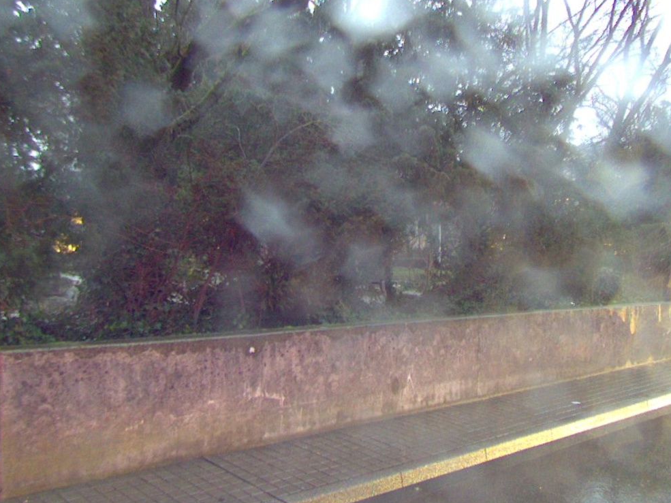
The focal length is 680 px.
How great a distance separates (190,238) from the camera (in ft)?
21.6

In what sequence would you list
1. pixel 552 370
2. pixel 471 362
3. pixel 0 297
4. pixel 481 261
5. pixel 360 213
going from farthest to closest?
pixel 0 297 → pixel 481 261 → pixel 552 370 → pixel 360 213 → pixel 471 362

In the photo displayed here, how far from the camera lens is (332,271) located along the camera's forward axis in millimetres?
7376

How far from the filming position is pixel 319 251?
744 cm

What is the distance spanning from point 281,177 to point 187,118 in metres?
2.51

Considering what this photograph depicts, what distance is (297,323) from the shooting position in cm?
719

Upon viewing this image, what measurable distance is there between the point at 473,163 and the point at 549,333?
2.43 m

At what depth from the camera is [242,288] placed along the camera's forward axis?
23.0 ft

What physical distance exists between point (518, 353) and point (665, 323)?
12.6 feet

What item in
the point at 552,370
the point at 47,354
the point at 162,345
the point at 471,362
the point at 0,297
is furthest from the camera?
the point at 0,297

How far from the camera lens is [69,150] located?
6.61m

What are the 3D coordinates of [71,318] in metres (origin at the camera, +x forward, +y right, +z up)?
(7.38, -2.94, -0.72)

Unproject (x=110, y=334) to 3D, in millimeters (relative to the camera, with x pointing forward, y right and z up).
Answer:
(6236, -2114, -750)

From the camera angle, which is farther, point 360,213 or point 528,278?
point 528,278

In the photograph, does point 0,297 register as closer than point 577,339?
No

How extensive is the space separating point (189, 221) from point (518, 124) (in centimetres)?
597

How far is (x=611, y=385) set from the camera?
27.5 feet

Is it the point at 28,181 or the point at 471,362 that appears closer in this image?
the point at 28,181

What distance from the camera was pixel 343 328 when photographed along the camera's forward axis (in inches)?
273

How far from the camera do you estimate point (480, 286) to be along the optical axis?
9.59m

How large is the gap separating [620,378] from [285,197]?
4679 mm

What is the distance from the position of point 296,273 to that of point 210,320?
999mm

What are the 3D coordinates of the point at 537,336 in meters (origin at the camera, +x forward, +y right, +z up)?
(7.64, 2.24, -0.92)
